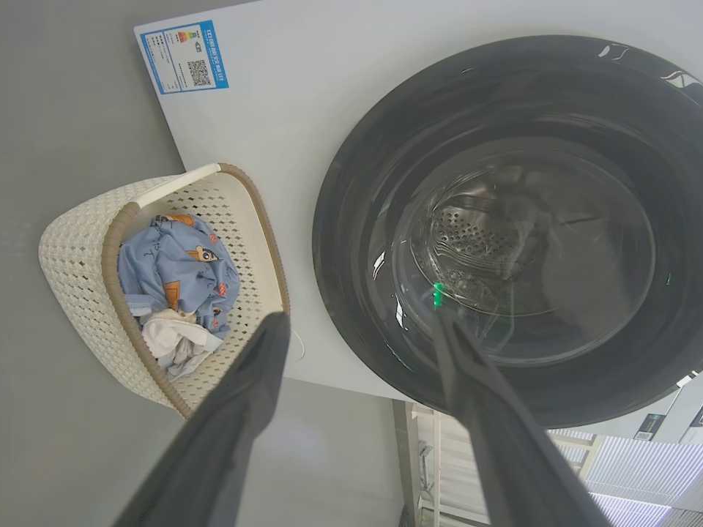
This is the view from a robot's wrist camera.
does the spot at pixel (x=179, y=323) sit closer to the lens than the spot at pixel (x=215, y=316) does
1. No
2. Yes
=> 2. Yes
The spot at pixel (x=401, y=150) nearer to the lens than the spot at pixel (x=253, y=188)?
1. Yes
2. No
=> 1. Yes
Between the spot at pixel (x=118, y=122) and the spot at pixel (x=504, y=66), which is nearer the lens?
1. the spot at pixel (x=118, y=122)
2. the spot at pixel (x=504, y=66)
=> 2. the spot at pixel (x=504, y=66)
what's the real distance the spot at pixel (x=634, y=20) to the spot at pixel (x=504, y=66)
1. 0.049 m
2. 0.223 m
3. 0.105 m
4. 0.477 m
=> 3. 0.105 m
